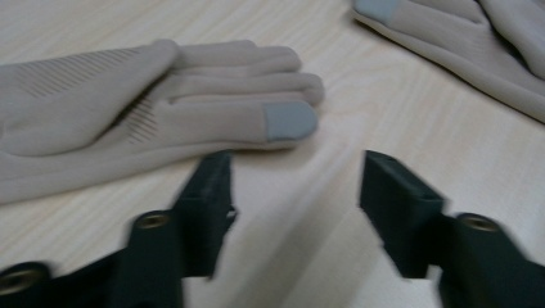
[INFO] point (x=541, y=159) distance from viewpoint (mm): 147
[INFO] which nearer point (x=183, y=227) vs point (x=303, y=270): point (x=183, y=227)
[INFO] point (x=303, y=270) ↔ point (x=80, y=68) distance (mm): 171
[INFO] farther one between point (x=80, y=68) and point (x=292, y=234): point (x=80, y=68)
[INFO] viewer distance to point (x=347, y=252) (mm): 128
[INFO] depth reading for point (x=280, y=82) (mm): 164
